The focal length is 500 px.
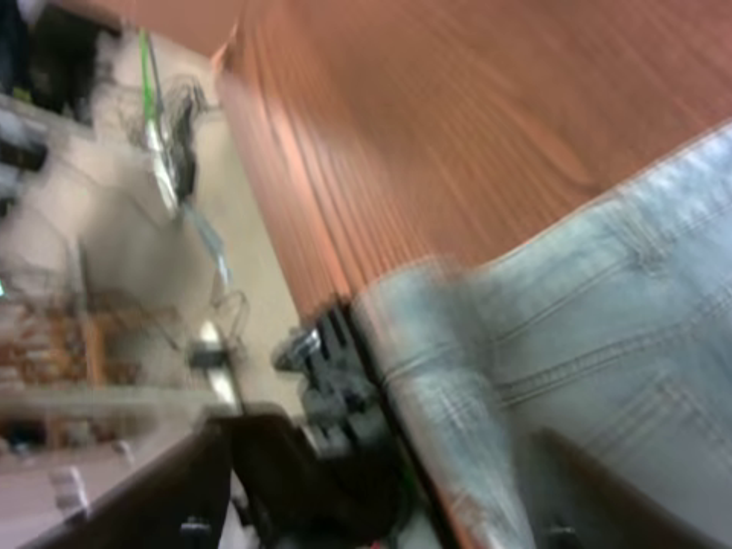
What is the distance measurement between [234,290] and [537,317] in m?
1.618

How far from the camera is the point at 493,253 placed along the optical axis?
1.136 ft

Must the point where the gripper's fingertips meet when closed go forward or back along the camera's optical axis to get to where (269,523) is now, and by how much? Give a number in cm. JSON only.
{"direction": "forward", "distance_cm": 12.7}

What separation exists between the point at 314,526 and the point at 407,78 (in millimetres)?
355

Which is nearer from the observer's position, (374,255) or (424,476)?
(424,476)

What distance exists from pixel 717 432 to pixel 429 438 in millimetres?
154

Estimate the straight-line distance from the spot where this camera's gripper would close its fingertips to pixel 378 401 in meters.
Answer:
0.255

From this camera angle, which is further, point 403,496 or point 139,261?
point 139,261

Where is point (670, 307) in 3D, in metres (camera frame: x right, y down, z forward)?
(0.171, 0.018, 0.273)

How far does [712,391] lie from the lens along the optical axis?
25.4 centimetres

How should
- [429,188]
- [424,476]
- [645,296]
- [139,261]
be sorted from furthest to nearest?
[139,261] → [429,188] → [424,476] → [645,296]

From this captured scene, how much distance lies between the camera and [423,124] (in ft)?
1.339

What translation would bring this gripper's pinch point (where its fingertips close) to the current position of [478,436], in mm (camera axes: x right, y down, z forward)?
(65, 62, 198)

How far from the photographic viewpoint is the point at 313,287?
0.451m

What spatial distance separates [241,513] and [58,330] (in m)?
2.043

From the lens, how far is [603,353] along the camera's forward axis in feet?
0.952

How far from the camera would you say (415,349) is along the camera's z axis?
1.055 feet

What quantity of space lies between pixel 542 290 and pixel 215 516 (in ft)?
0.897

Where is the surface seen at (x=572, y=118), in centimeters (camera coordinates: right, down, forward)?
(13.9, -10.5, 32.9)

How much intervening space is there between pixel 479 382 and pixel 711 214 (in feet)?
0.533

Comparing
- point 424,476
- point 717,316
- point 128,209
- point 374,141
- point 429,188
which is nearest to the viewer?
point 717,316

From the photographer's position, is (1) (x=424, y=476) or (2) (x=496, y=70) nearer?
(1) (x=424, y=476)

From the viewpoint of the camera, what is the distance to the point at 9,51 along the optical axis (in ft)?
7.009

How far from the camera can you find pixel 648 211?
28.7cm

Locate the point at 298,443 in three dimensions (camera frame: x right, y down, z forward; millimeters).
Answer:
(-34, 86, 252)

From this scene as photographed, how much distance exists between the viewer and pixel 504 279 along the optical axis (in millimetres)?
337

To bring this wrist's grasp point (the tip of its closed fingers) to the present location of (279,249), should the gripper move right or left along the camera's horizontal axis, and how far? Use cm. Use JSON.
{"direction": "left", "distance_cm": 8.6}
